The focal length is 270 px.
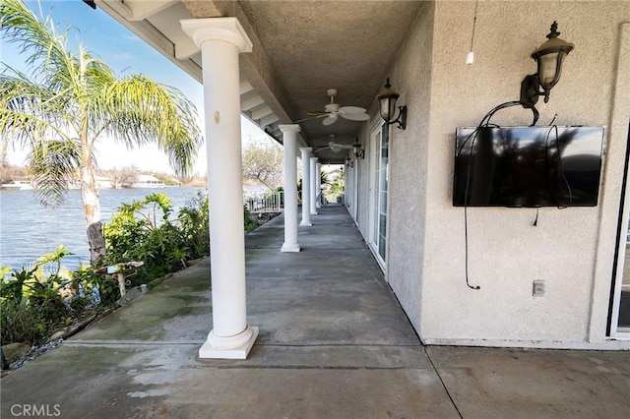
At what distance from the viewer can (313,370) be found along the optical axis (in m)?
2.09

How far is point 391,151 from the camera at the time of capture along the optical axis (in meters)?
3.74

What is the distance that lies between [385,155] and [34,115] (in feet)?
15.6

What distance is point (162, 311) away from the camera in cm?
312

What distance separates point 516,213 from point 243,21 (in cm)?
297

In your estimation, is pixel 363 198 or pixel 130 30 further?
pixel 363 198

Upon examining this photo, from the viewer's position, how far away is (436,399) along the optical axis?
181 cm

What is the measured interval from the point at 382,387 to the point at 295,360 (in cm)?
71

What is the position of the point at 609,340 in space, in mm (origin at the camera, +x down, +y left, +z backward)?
(1145, -2569, -2346)

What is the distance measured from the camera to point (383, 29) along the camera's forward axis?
2.74 metres

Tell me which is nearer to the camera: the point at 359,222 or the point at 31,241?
the point at 31,241

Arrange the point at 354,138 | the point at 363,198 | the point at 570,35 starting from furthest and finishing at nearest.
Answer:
the point at 354,138 > the point at 363,198 > the point at 570,35

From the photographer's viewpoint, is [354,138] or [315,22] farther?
[354,138]

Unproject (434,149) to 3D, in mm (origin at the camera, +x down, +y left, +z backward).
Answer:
(-511, -1009, -2271)

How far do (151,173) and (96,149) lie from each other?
12.7 feet

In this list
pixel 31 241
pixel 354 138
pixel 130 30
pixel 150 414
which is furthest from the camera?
pixel 354 138

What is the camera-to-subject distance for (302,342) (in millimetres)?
2465

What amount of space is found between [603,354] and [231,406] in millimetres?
3053

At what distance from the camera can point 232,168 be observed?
221 cm

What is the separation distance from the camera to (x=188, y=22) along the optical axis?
199cm

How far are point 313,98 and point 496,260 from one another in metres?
4.05

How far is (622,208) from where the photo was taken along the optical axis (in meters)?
2.23

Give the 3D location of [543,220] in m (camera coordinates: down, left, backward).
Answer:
(0.10, -1.94, -2.28)
